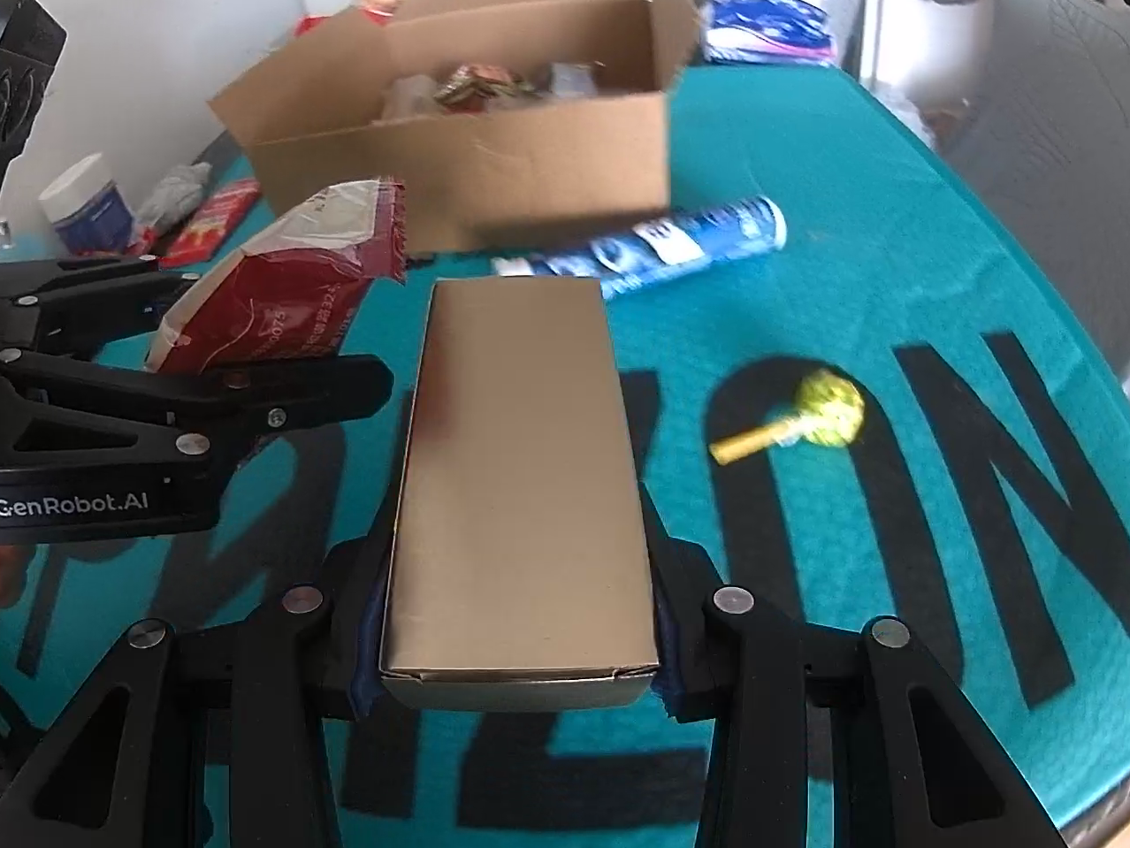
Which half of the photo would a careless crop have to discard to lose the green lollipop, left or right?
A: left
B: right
B: right
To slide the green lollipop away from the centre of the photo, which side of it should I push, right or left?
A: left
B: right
A: left
